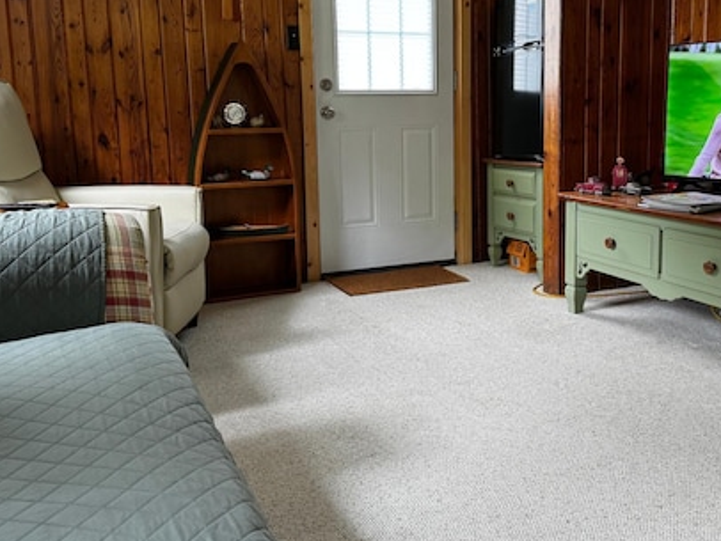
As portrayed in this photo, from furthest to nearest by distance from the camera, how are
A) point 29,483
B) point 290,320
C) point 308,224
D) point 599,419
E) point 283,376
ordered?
1. point 308,224
2. point 290,320
3. point 283,376
4. point 599,419
5. point 29,483

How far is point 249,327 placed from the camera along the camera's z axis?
3239 millimetres

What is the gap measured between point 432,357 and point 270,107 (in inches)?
62.8

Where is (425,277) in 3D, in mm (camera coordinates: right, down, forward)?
(349, 35, 4000)

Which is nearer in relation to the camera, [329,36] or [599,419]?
[599,419]

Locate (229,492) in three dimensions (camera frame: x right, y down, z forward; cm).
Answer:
(-17, 29, 104)

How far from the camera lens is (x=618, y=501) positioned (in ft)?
5.65

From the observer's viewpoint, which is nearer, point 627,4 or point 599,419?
point 599,419

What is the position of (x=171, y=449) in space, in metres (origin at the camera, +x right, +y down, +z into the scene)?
(-0.28, 0.26, 1.15)

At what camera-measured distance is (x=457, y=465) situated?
6.30 ft

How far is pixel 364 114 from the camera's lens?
3977 mm

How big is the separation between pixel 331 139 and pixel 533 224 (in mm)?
1154

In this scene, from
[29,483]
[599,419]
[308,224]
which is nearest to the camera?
[29,483]

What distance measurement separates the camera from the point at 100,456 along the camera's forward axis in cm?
113

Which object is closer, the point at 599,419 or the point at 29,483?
the point at 29,483

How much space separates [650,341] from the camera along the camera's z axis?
9.31 feet

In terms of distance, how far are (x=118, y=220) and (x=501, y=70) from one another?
8.83 ft

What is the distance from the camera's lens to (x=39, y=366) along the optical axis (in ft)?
4.85

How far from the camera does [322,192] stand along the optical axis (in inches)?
157

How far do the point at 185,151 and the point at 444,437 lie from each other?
2.21 m

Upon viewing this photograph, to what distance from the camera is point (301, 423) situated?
7.29ft

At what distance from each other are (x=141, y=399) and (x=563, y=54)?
8.62 feet

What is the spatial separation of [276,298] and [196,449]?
2548mm
